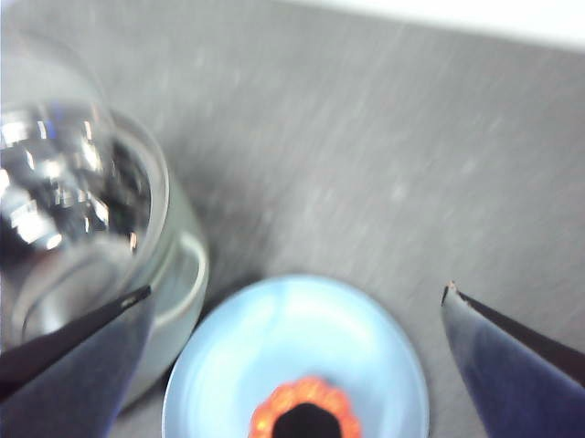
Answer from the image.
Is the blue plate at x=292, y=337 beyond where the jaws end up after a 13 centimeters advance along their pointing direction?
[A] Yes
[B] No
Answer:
[A]
